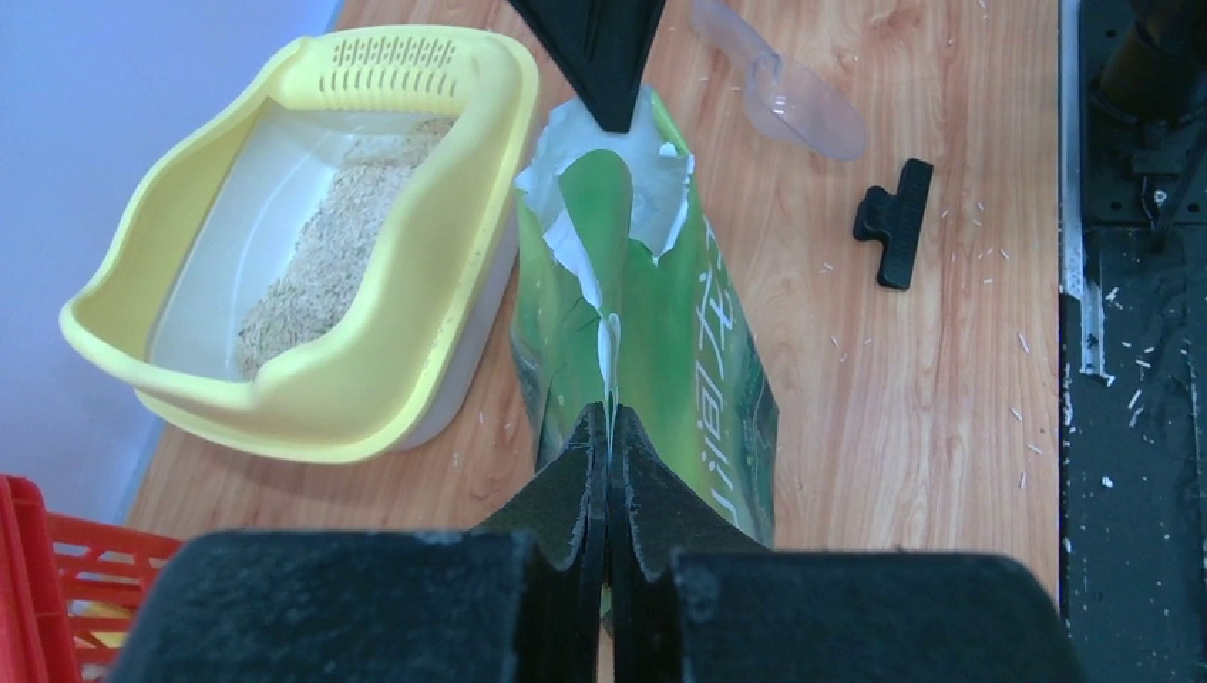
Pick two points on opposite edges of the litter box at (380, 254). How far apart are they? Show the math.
Physical size: about 27.7 cm
Opposite edges: (188, 136), (490, 322)
Size in pixels = sqrt((490 - 188)^2 + (322 - 136)^2) = 355 px
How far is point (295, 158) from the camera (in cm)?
57.4
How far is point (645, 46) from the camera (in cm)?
24.4
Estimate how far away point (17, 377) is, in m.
0.486
